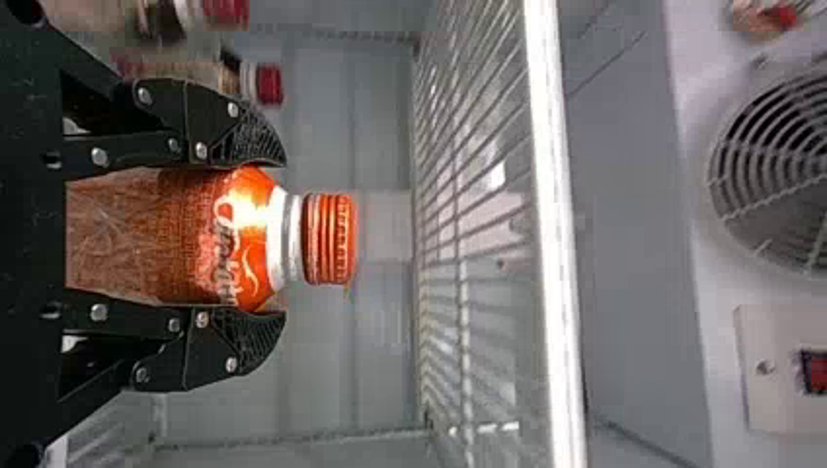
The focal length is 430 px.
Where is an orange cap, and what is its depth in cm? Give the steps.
Location: (330, 238)
Edge pixels: (329, 194), (329, 283)
Size in the image = 283 - 194 = 89 px
Real size: about 3.3 cm
Distance = focal length * real size / size in the image = 430 * 3.3 / 89 = 15.9 cm
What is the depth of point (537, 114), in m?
0.18
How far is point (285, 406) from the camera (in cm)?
48.3
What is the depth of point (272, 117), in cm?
51.7
